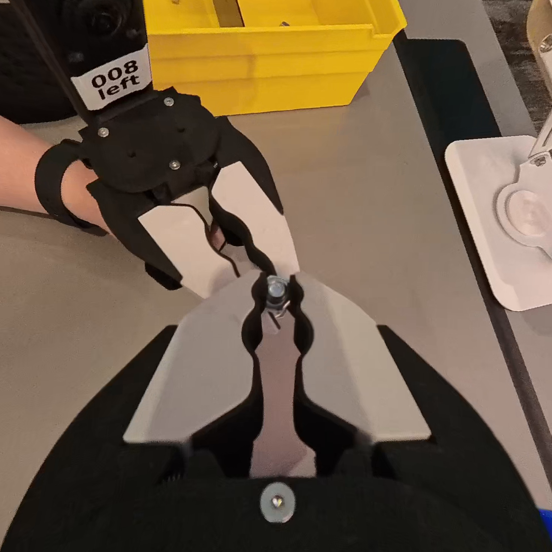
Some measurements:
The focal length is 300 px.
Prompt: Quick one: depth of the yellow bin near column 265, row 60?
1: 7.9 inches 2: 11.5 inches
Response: 2

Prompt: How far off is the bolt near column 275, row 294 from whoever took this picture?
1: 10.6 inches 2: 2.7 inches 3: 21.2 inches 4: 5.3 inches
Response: 4

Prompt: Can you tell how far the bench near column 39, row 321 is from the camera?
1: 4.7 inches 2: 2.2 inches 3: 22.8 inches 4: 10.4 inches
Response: 4

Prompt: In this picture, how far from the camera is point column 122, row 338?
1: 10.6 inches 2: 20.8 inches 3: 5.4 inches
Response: 1

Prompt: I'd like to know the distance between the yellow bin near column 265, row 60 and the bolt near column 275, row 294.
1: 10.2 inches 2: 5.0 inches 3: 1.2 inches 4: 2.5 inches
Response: 1

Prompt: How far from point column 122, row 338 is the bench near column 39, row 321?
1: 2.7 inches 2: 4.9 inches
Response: 1

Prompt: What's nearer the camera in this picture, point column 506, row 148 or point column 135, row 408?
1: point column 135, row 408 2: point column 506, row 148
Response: 1

